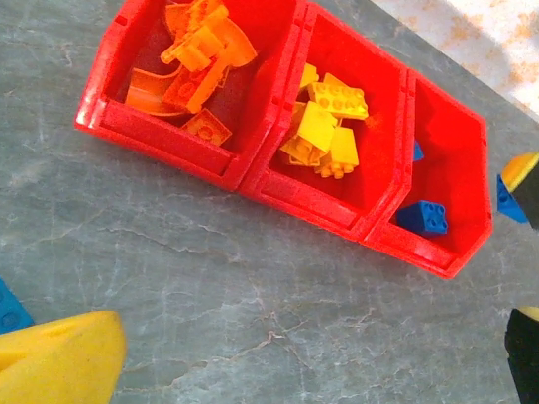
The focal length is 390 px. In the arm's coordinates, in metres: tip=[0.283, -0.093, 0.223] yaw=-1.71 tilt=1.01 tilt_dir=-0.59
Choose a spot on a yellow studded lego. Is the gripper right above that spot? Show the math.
Yellow studded lego: at (344, 102)
Going straight down, the gripper lands at: (135, 347)
Error right in the picture ≈ 0.152 m
Error up in the picture ≈ 0.225 m
Picture right, in the arm's axes = (cos(yaw), sin(yaw)) = (cos(-1.71), sin(-1.71)) = (-0.139, -0.990)
Picture up, in the arm's axes = (-sin(yaw), cos(yaw)) = (0.990, -0.139)
Move = error right × picture right + error up × picture up = 0.152 × (-0.139, -0.990) + 0.225 × (0.990, -0.139) = (0.202, -0.182) m
New position = tip + move = (0.283, -0.093) + (0.202, -0.182) = (0.485, -0.275) m
Distance to move = √(0.202² + (-0.182)²) = 0.272 m
Lined up (within 0.02 m)? 0.272 ≥ 0.02, so no
